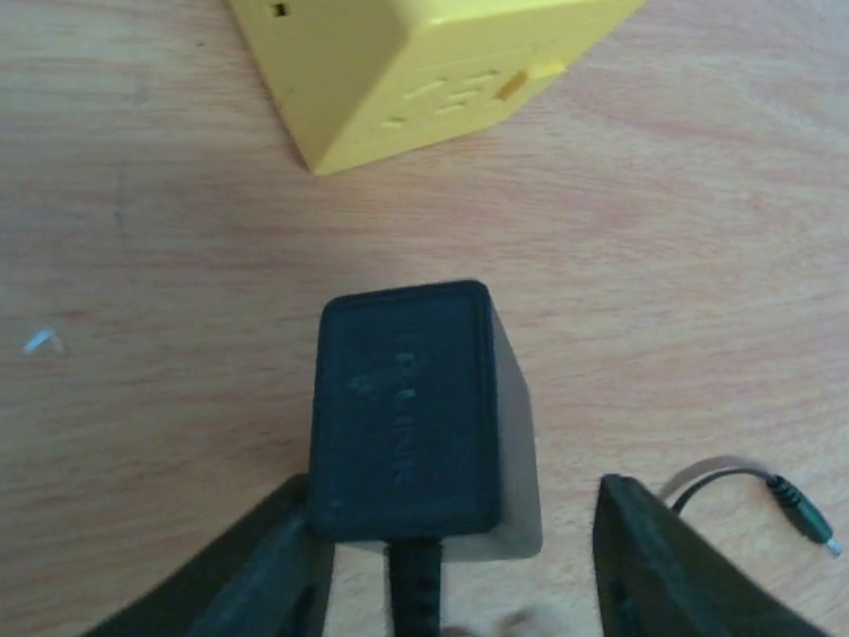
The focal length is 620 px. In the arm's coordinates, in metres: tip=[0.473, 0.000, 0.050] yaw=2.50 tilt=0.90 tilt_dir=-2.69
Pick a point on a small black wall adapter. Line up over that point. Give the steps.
Small black wall adapter: at (422, 417)
Where the gripper would land: (464, 509)
Error right in the image ≈ -0.016 m
Error up in the image ≈ 0.012 m
Image right, in the arm's axes = (cos(yaw), sin(yaw)) = (cos(2.50), sin(2.50)) = (-0.801, 0.598)
Image up, in the arm's axes = (-sin(yaw), cos(yaw)) = (-0.598, -0.801)
Move = error right · image right + error up · image up = -0.016 · (-0.801, 0.598) + 0.012 · (-0.598, -0.801) = (0.006, -0.019) m
Target = tip + move = (0.473, 0.000) + (0.006, -0.019) = (0.479, -0.019) m
Length of the move = √(0.006² + (-0.019)²) = 0.01992 m
Lined up before moving (within 0.02 m)? 0.01992 < 0.02, so yes
